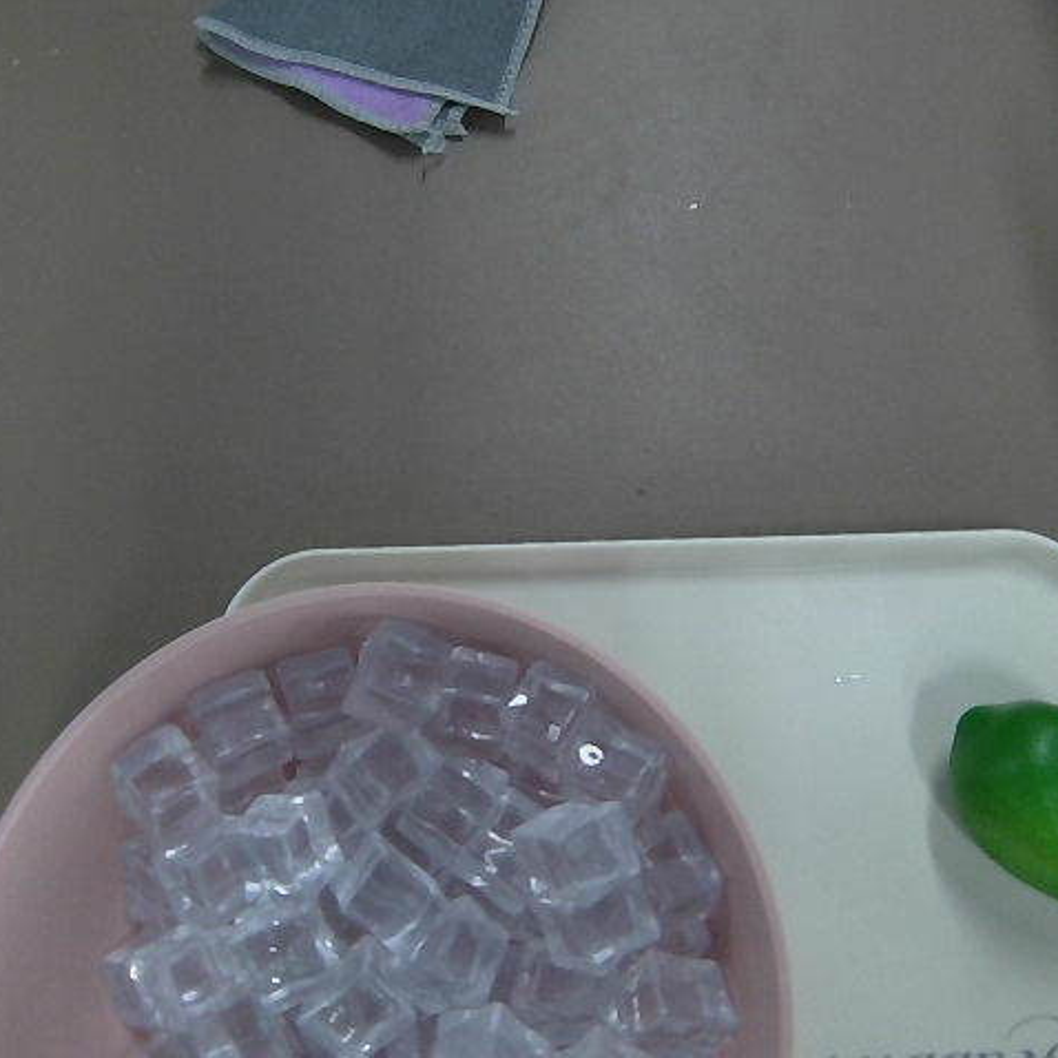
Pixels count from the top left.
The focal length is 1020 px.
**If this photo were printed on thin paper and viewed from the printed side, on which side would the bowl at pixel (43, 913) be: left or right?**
left

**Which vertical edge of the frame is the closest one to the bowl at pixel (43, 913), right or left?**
left

